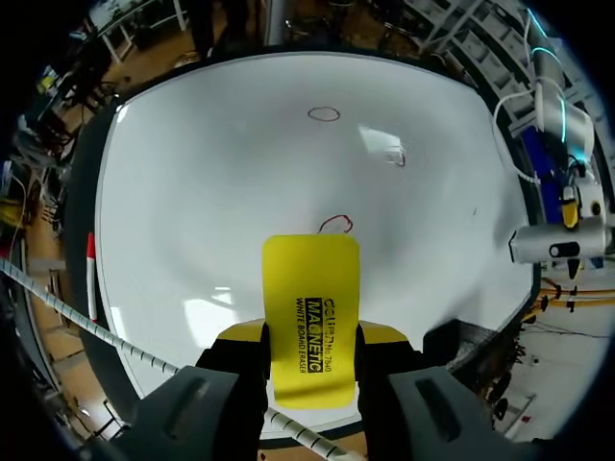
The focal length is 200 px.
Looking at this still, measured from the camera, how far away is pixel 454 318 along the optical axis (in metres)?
0.23

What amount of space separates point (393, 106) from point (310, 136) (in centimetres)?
15.6

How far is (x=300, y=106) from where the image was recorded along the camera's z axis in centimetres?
23.0

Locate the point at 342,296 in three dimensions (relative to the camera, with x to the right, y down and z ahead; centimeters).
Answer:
(1.4, 2.9, 9.1)

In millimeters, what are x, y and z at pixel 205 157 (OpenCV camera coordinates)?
(-129, -92, 206)

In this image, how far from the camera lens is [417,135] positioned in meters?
0.25

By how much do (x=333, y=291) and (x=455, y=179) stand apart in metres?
0.29

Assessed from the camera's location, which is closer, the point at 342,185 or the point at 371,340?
the point at 371,340

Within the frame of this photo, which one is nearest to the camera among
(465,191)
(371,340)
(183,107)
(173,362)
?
(371,340)

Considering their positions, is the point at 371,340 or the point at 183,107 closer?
the point at 371,340

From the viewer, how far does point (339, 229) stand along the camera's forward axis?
0.22 meters

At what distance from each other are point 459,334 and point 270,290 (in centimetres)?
29.8

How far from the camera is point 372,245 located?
0.22 metres

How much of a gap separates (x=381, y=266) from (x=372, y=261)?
0.045 ft

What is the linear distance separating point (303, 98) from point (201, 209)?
0.20m

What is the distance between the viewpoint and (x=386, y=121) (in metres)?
0.25

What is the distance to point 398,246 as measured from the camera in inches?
8.92

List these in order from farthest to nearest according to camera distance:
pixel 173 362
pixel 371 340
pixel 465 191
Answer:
pixel 465 191 > pixel 173 362 > pixel 371 340

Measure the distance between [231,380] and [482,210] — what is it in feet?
1.30

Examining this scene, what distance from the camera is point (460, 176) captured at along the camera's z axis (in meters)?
0.26

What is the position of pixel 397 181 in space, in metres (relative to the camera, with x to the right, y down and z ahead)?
(0.108, -0.068, 0.236)

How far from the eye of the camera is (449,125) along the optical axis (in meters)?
0.27
